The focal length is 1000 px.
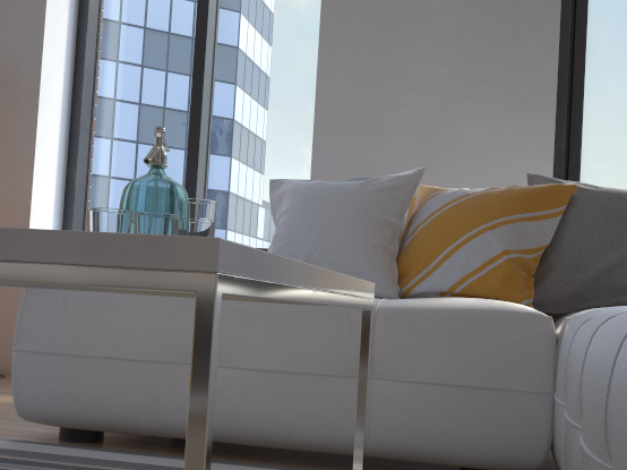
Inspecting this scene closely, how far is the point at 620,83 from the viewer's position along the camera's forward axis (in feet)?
15.0

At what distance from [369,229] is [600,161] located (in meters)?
1.89

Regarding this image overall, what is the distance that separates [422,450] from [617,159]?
2.60 m

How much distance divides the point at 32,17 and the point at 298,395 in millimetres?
2946

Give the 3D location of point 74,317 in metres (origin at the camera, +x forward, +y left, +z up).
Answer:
(2.51, 0.61, -0.21)

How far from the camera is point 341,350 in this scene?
2.37 m

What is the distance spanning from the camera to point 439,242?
9.77ft

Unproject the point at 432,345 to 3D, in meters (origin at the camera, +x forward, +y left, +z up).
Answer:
(2.33, -0.27, -0.26)

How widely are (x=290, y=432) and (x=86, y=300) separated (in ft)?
2.02

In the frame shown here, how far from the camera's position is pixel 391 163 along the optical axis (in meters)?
4.25

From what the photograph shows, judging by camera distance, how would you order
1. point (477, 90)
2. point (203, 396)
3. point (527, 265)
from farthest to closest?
point (477, 90) → point (527, 265) → point (203, 396)

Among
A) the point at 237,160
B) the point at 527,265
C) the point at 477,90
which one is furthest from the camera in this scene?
the point at 237,160

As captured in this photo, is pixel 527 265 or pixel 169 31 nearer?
pixel 527 265

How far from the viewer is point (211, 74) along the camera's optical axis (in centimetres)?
492

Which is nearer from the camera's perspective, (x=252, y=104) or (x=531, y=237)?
(x=531, y=237)

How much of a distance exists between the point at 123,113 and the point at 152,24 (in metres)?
0.47

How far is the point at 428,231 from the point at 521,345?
787 mm

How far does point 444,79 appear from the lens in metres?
4.24

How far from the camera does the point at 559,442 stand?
1957 mm

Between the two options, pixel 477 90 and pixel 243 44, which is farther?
pixel 243 44

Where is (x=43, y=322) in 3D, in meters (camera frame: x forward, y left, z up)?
(2.52, 0.69, -0.22)

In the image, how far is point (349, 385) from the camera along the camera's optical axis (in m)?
2.36

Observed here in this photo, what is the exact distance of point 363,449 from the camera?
196 centimetres
